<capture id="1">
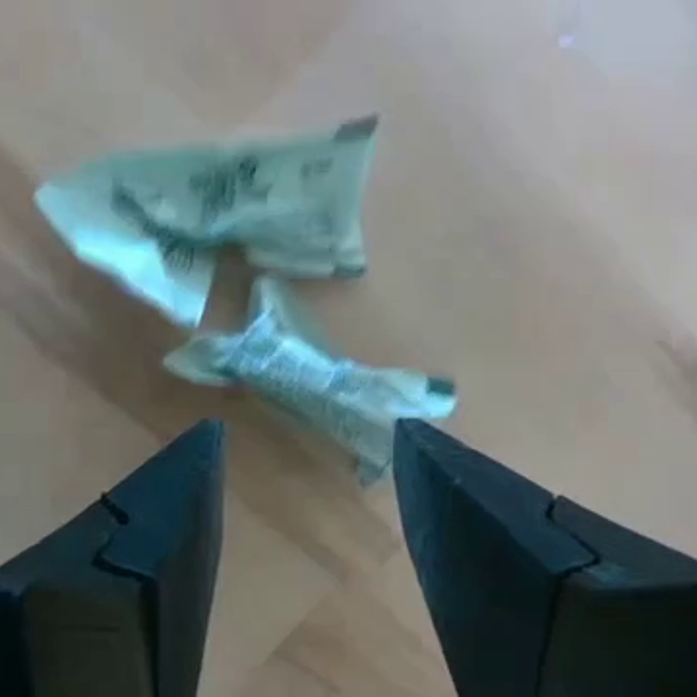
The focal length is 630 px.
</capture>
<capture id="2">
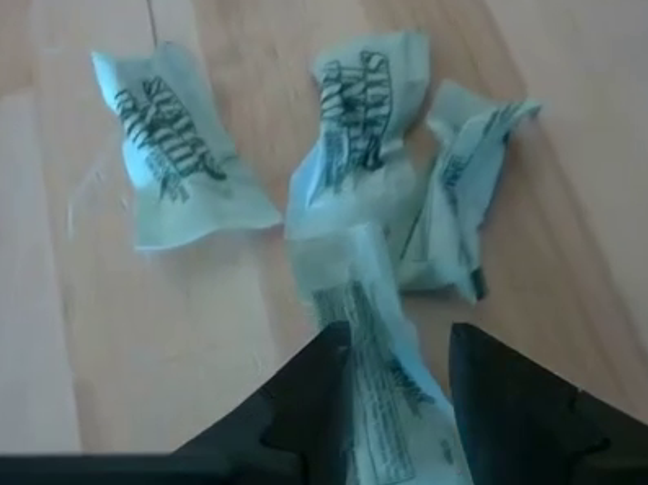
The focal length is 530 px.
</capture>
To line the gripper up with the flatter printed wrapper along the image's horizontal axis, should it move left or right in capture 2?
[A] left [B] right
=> A
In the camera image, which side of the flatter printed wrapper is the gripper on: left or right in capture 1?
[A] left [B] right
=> B
